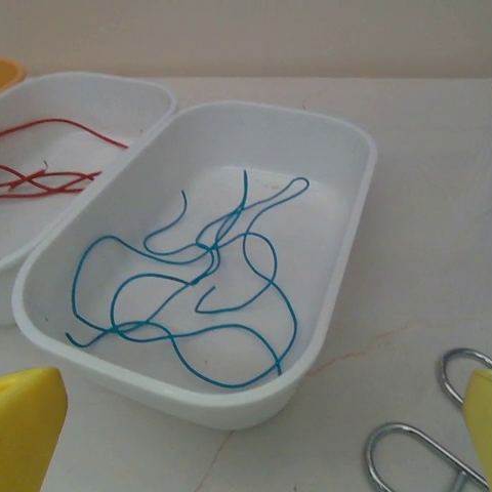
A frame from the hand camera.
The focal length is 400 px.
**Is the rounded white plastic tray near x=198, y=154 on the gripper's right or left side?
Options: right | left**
left

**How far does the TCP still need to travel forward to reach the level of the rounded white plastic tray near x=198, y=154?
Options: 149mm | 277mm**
277mm

